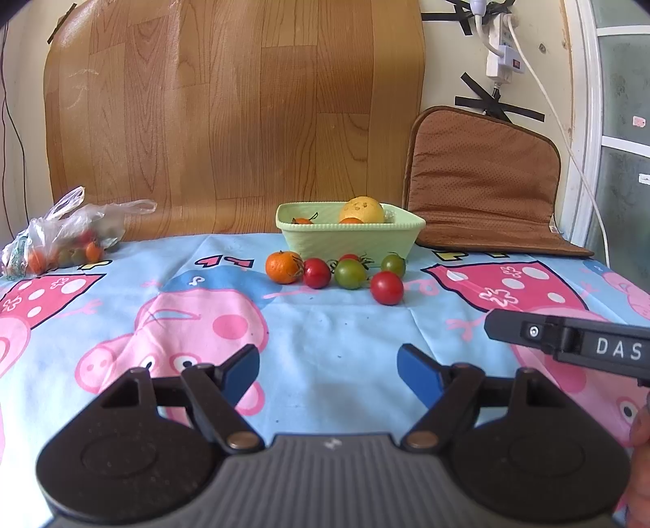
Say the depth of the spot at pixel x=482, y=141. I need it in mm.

466 millimetres

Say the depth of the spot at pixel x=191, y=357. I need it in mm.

194 millimetres

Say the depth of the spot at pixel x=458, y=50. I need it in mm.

403 millimetres

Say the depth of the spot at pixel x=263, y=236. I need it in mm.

450 millimetres

